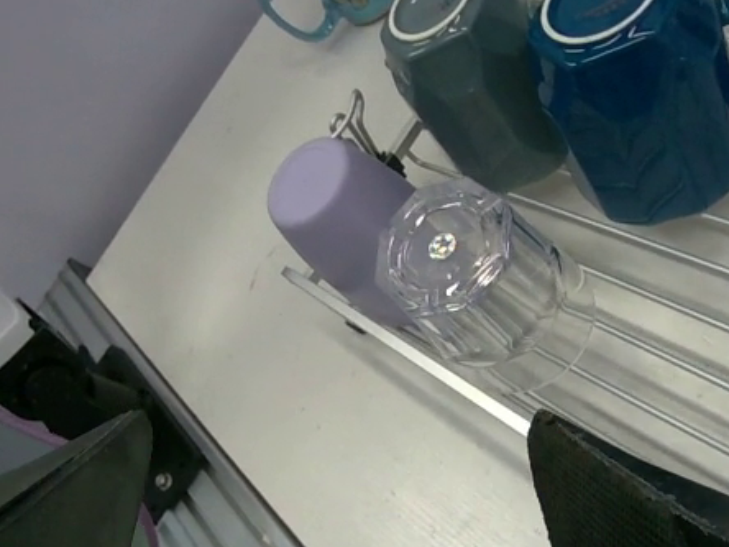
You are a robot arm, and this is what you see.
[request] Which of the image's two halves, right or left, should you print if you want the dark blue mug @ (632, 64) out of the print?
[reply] left
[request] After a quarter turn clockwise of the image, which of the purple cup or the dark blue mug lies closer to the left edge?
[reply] the purple cup
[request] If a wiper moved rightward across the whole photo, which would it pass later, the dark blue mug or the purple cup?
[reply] the dark blue mug
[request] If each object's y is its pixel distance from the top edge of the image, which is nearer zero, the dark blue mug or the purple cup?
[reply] the dark blue mug
